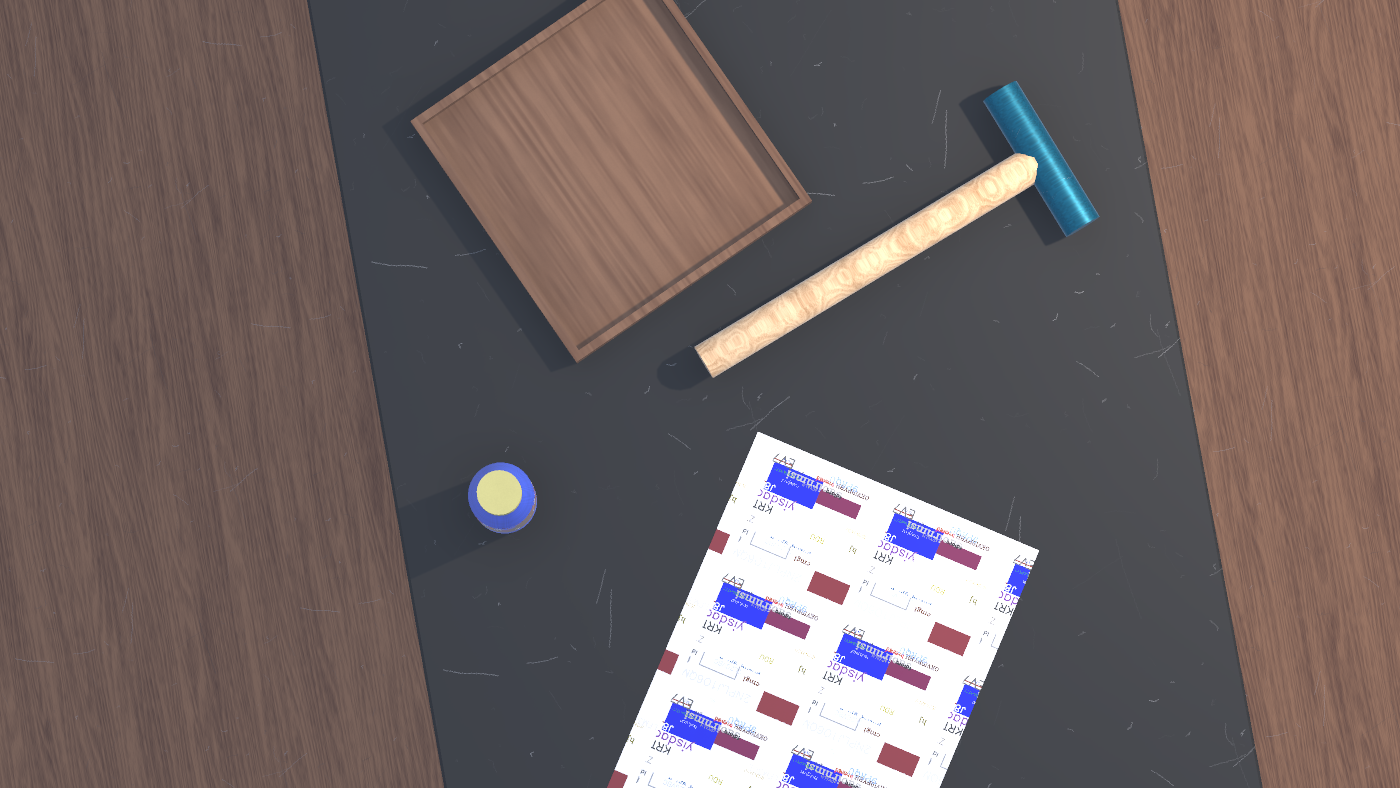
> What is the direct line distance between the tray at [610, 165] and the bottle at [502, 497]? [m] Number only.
0.27
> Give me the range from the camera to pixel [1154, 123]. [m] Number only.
4.83
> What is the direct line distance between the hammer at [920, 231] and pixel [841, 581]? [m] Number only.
0.25
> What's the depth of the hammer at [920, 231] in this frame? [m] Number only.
4.13
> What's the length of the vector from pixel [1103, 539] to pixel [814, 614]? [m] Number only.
0.21
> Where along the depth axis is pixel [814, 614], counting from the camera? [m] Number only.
4.14
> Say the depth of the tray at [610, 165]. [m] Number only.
4.16
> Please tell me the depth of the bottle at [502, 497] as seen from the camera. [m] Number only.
4.04
